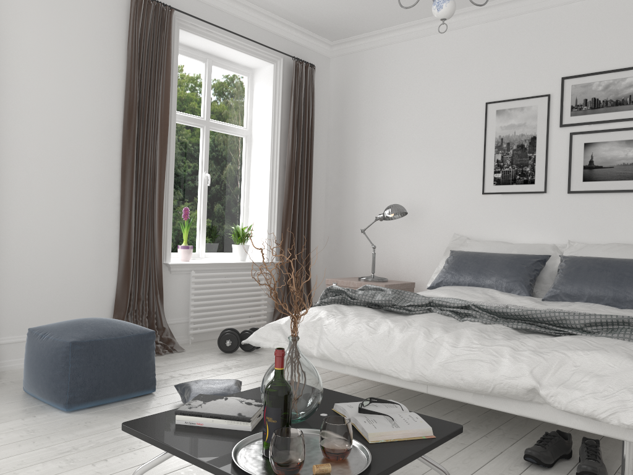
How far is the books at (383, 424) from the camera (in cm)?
187.4
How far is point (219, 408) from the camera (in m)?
1.861
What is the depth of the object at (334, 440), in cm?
156.4
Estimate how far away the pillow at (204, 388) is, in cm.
294.6
